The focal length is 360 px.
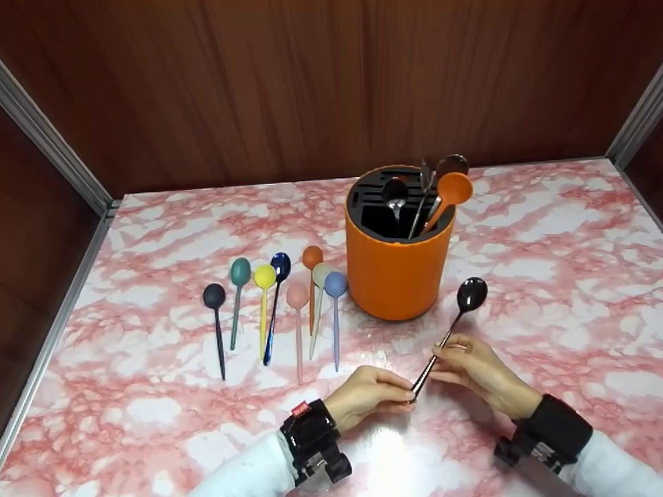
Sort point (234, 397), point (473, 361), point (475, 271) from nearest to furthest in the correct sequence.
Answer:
point (473, 361) < point (234, 397) < point (475, 271)

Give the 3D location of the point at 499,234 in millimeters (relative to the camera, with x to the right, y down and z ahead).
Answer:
(323, -27, 696)

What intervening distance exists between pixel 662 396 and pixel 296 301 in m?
0.555

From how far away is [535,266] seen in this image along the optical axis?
64.9 centimetres

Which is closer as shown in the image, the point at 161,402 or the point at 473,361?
the point at 473,361

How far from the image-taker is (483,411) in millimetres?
513

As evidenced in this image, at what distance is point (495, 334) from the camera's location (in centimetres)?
58.0

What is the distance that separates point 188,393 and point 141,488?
0.130m

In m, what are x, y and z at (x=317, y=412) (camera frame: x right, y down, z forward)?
(-0.016, 0.190, 0.418)

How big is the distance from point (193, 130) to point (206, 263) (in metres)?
0.274

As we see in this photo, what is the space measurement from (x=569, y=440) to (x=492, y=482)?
0.447 feet

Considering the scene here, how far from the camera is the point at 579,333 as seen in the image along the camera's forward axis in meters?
0.569

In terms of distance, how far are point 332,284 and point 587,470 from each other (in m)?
0.416

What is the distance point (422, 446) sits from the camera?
0.495 metres

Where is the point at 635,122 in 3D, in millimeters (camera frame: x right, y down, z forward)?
(627, -260, 748)

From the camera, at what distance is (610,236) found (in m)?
0.675

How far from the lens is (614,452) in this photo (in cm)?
37.0

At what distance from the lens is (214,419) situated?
0.542 meters

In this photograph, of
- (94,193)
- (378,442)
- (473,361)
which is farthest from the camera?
(94,193)

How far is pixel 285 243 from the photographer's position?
731 millimetres

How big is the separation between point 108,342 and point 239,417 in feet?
0.923

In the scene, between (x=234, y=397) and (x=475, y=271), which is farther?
(x=475, y=271)
